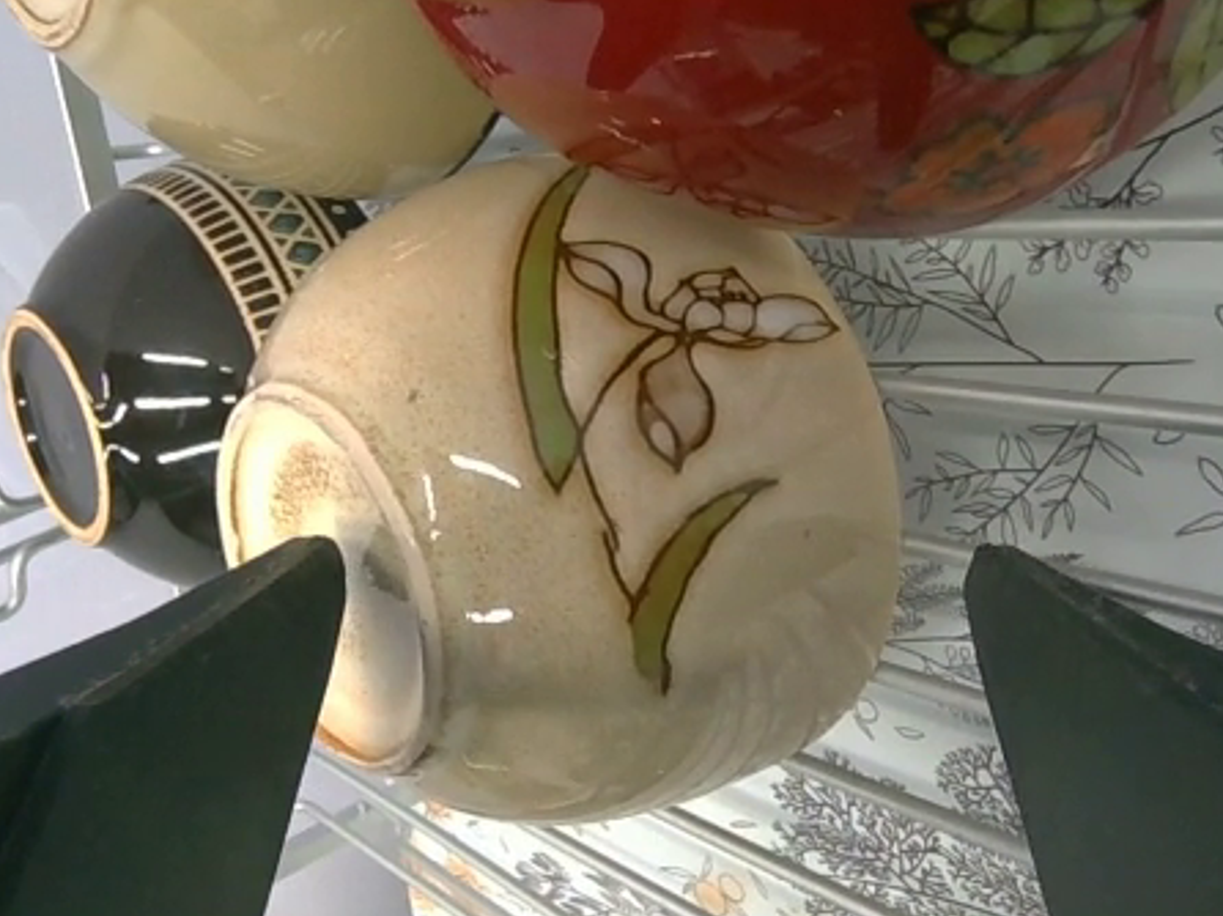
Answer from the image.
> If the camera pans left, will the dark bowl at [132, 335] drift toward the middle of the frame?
yes
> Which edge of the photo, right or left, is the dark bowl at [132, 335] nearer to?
left
